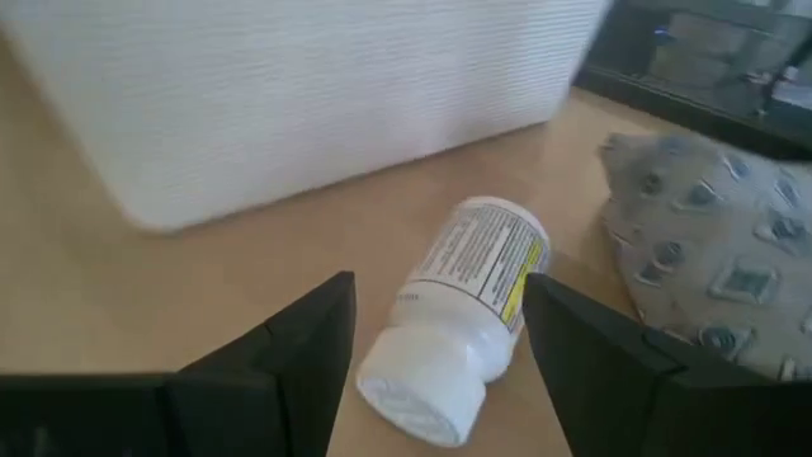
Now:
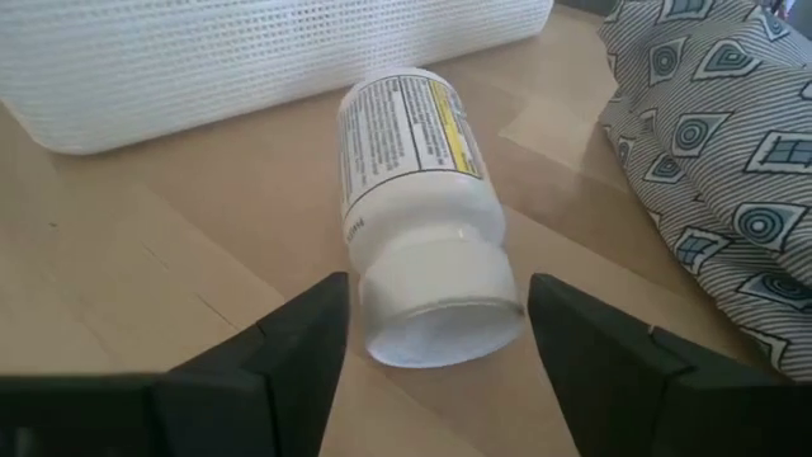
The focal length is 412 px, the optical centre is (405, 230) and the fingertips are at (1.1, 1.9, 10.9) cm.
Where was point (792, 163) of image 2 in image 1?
[745, 291]
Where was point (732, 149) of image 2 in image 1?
[699, 273]
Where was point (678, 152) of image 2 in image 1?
[658, 266]
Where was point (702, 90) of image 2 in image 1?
[679, 219]
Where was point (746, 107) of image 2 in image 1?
[712, 240]
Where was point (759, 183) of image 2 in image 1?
[717, 306]
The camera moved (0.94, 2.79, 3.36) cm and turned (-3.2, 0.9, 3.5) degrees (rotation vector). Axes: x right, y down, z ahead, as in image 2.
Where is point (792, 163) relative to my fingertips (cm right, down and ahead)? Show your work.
In image 1: (745, 291)
Lens distortion: small
With the camera's turn undone = (745, 291) rotated by (3.2, -0.9, -3.5) degrees = (735, 247)
Shift in y = 247 − 163 = 84 px
Pixels from centre = 247 − 230 = 17 px
Depth = (focal length × move down − pixels from centre × move ahead) / shift = (412 × 2.79 − 17 × 3.36) / 84 = (1149.48 − 57.12) / 84 = 1092.36 / 84 = 13.0 cm
Right of the camera ≈ 12.4 cm
Down from the camera ≈ -2.1 cm
From the fingertips = (right, down, depth) − fingertips = (12.4, -2.1, 13.0) − (1.1, 1.9, 10.9) = (11.3, -4.0, 2.1) cm
Would the fingertips close on that exact spot? no
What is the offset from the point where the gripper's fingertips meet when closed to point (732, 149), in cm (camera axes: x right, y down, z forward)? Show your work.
In image 1: (699, 273)
Lens distortion: small
With the camera's turn undone = (699, 273) rotated by (3.2, -0.9, -3.5) degrees = (690, 232)
Shift in y = 232 − 149 = 83 px
Pixels from centre = 232 − 230 = 2 px
Depth = (focal length × move down − pixels from centre × move ahead) / shift = (412 × 2.79 − 2 × 3.36) / 83 = (1149.48 − 6.72) / 83 = 1142.76 / 83 = 13.8 cm
Right of the camera = (x − centre x) × depth / focal length = (732 − 405) × 13.8 / 412 = 11.0 cm
Down from the camera = (y − centre y) × depth / focal length = (149 − 230) × 13.8 / 412 = -2.7 cm
From the fingertips = (right, down, depth) − fingertips = (11.0, -2.7, 13.8) − (1.1, 1.9, 10.9) = (9.9, -4.6, 2.9) cm
Would the fingertips close on that exact spot? no
